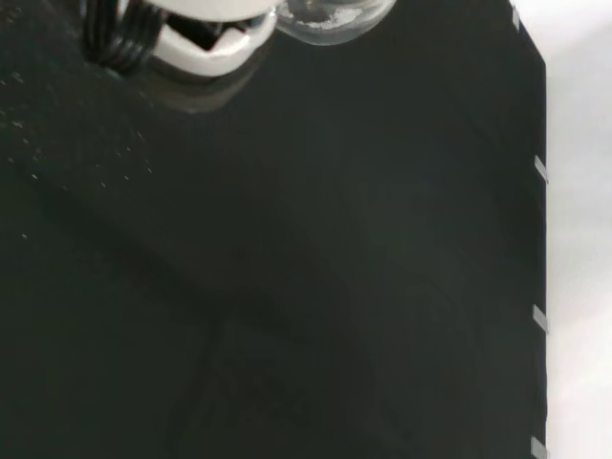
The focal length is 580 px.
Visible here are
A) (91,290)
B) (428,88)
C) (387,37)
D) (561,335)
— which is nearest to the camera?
(91,290)

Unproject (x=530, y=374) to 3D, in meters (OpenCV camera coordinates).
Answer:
(0.272, 0.177, 0.723)

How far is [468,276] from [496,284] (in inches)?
2.86

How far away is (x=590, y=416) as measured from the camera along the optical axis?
0.712 meters

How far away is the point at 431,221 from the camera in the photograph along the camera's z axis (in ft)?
2.031

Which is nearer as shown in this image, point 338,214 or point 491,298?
point 338,214

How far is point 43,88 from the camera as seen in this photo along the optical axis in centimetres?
31.9

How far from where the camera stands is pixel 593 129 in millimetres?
921

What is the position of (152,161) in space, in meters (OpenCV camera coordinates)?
(-0.097, -0.043, 0.363)

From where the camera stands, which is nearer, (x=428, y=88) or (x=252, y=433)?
(x=252, y=433)

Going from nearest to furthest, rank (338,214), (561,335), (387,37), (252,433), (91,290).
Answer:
(91,290) → (252,433) → (338,214) → (387,37) → (561,335)

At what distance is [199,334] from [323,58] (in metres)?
0.289

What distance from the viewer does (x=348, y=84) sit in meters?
0.553

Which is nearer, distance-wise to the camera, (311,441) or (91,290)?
(91,290)

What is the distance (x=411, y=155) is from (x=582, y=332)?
14.18 inches

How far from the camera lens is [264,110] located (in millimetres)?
453

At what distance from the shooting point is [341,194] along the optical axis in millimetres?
507

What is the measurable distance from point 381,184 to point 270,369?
0.233 m

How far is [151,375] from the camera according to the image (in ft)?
1.084

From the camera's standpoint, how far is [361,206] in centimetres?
52.6

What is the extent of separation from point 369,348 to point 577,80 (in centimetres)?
73.2

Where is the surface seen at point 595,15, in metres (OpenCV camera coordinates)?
(0.506, -0.380, 1.040)

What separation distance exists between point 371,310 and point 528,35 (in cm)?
74.0
